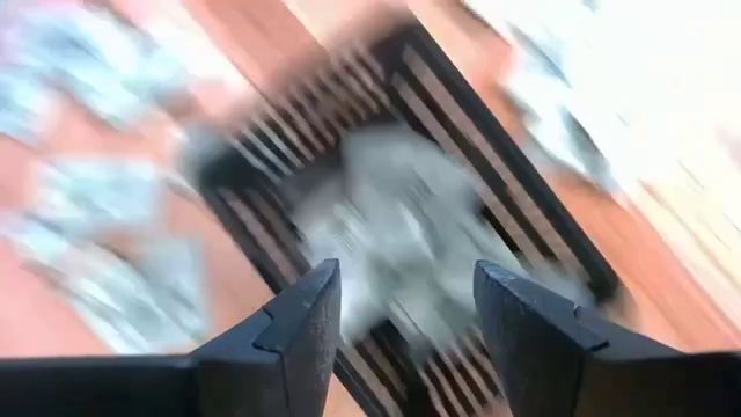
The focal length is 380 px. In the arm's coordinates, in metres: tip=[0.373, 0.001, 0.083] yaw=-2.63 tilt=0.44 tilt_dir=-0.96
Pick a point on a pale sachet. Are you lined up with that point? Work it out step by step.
Pale sachet: at (400, 250)
Where the gripper would land: (403, 258)
Offset right in the picture ≈ -0.003 m
Offset up in the picture ≈ 0.004 m
Picture right, in the arm's axes = (cos(yaw), sin(yaw)) = (cos(-2.63), sin(-2.63)) = (-0.872, -0.490)
Picture up, in the arm's axes = (-sin(yaw), cos(yaw)) = (0.490, -0.872)
Move = offset right × picture right + offset up × picture up = -0.003 × (-0.872, -0.490) + 0.004 × (0.490, -0.872) = (0.005, -0.002) m
Target = tip + move = (0.373, 0.001) + (0.005, -0.002) = (0.378, -0.001) m
Distance to move = √(0.005² + (-0.002)²) = 0.005 m
Lined up (within 0.02 m)? 0.005 < 0.02, so yes
